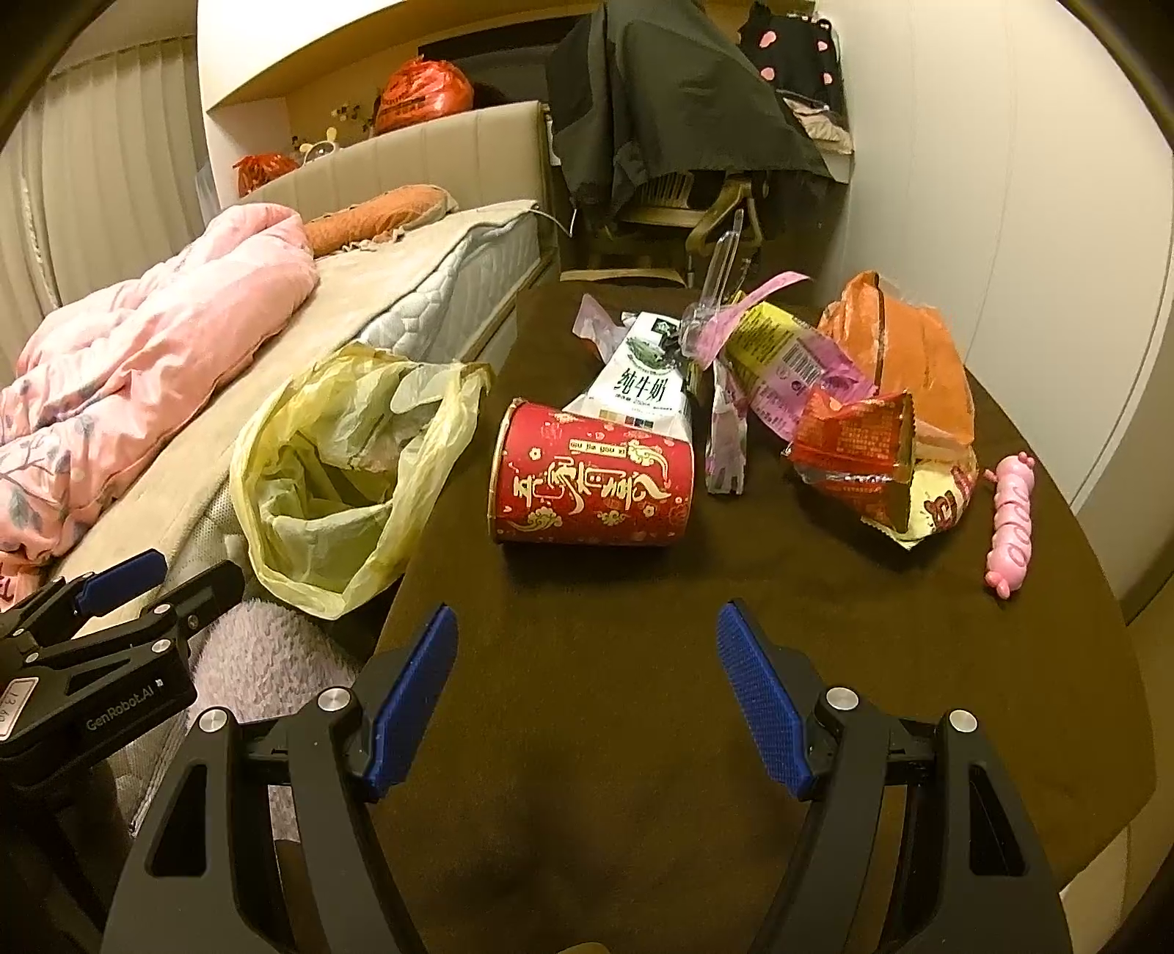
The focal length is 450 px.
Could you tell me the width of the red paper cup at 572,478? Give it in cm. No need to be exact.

6 centimeters

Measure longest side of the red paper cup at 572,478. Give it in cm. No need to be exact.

8 centimeters

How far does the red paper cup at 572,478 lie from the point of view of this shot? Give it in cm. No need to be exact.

19 centimeters

